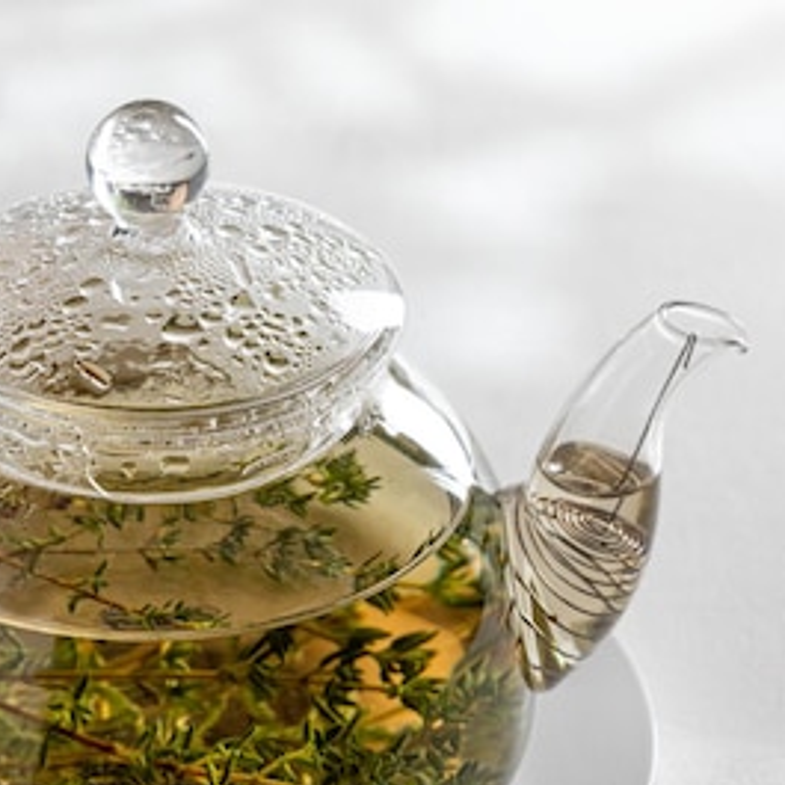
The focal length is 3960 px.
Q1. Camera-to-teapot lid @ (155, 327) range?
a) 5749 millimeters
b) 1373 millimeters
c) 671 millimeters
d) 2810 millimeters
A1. c)

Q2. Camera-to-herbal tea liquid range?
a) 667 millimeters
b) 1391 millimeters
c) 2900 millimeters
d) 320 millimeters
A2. a)

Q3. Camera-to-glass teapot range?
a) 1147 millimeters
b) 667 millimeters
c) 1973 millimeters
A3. b)

